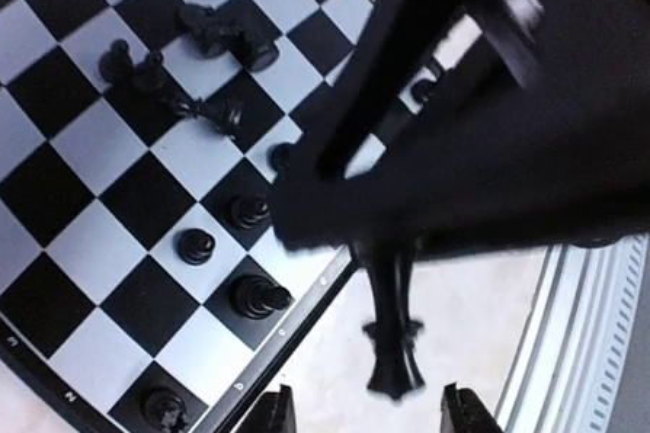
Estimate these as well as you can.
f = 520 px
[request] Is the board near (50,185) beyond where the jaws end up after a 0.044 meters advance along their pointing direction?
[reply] yes
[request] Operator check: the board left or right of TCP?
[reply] Pretty sure it's left.
